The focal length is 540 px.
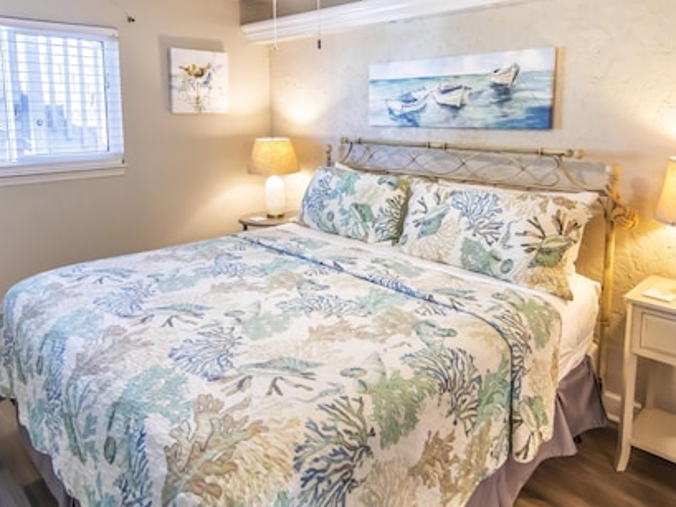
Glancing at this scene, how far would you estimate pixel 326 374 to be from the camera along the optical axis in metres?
1.51

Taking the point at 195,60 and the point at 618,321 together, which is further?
the point at 195,60

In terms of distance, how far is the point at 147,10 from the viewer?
11.1ft

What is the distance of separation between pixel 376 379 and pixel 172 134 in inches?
109

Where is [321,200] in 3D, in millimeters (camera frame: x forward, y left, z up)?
(3120, 97, 312)

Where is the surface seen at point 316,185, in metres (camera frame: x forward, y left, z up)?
(3.20, 0.13, 0.41)

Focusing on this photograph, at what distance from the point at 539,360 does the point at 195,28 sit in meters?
3.11

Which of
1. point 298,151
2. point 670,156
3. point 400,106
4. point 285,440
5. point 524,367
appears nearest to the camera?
point 285,440

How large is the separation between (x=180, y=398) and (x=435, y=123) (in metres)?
2.24

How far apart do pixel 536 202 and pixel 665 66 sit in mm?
784

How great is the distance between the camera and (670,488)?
223 centimetres

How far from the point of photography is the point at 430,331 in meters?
1.78

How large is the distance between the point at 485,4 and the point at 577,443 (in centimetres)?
217

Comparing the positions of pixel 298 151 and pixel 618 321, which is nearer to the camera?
pixel 618 321

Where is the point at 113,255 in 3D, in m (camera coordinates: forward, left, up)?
(3.55, 1.48, 0.00)

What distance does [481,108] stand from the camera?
2.85 m

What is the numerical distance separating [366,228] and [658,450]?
1600mm

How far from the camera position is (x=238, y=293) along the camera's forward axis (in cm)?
214

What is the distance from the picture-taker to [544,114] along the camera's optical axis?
263cm

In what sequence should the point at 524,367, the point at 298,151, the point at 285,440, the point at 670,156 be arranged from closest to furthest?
the point at 285,440 < the point at 524,367 < the point at 670,156 < the point at 298,151

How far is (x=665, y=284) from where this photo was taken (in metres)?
2.31

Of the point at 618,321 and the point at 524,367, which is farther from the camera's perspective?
the point at 618,321

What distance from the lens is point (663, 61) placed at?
2246 millimetres
